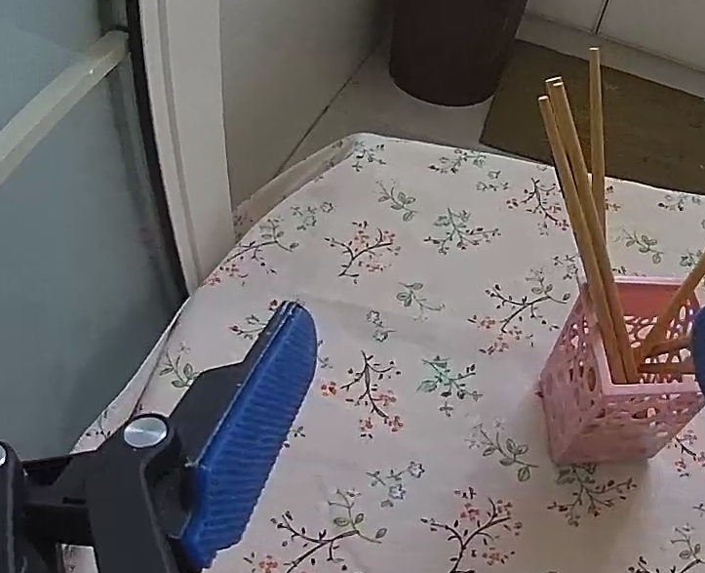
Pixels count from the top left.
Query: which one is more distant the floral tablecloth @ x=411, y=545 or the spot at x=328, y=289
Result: The spot at x=328, y=289
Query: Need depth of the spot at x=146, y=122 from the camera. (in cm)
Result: Approx. 31.0 cm
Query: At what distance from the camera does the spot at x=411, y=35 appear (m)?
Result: Approx. 0.922 m
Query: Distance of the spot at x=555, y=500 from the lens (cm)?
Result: Approx. 33.1 cm
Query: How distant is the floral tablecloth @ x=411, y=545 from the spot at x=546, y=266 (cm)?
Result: Approx. 23.3 cm
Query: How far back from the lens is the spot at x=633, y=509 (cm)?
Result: Approx. 32.5 cm
